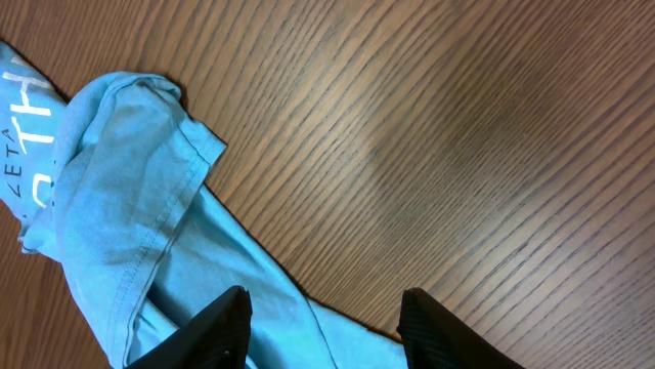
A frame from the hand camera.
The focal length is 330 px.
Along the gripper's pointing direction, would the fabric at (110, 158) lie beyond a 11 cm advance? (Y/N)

Y

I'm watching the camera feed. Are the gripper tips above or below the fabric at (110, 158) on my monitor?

below

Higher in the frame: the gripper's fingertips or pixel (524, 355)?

the gripper's fingertips

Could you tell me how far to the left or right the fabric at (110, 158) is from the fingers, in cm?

left by 14.9 cm

